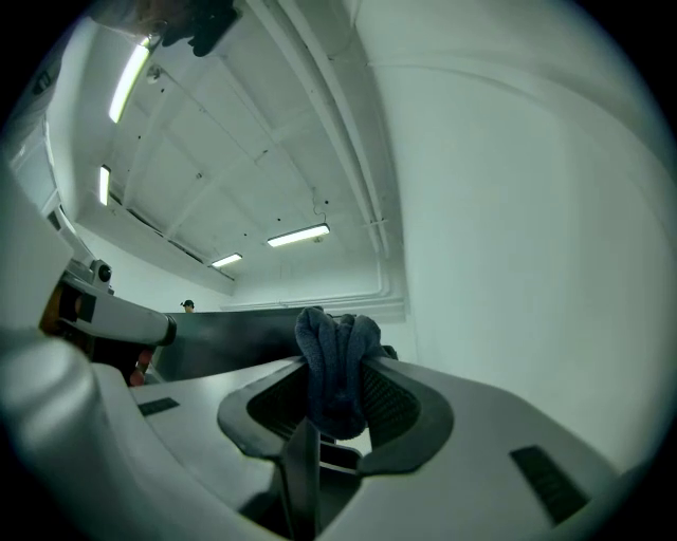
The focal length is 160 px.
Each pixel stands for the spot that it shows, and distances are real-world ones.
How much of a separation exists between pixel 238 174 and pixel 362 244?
272.6 cm

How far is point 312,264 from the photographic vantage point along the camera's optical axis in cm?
395.9

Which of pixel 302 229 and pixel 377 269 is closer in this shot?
pixel 302 229

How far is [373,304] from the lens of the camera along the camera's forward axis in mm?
3227

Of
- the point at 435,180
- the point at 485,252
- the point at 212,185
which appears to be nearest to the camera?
the point at 485,252

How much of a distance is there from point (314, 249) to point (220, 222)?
7.518 ft

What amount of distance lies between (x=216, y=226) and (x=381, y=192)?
3.62 metres

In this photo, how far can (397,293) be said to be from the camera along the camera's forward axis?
2.96m

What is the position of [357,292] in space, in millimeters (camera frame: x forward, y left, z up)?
(3212, -381, -358)

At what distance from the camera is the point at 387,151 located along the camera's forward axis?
64.22 inches

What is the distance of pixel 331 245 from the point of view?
12.010 ft

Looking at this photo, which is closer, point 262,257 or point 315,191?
point 315,191

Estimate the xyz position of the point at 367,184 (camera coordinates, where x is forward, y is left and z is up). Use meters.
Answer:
(1.719, -0.345, 1.065)

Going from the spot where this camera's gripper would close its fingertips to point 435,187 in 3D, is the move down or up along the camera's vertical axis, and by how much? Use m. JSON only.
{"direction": "up", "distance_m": 0.393}

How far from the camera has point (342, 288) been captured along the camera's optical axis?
339.6 centimetres

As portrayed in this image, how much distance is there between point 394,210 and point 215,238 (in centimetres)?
423.9

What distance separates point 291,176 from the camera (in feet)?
7.25

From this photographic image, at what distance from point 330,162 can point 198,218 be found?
3.15 m

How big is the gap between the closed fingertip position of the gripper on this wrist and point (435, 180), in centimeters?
68.2

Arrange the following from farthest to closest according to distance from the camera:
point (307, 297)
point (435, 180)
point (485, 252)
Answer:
point (307, 297) → point (435, 180) → point (485, 252)

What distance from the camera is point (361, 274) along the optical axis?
3324mm

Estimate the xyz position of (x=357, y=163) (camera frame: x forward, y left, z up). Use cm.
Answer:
(158.2, -21.1, 125.8)

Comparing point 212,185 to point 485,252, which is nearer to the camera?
point 485,252

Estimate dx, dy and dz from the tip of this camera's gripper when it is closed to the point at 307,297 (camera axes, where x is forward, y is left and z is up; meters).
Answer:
(3.444, 0.693, -0.465)

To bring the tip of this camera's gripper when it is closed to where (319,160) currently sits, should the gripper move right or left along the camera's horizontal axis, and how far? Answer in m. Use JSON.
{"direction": "left", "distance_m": 0.253}

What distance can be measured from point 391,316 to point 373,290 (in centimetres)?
66.5

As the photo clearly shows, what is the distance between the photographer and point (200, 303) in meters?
3.92
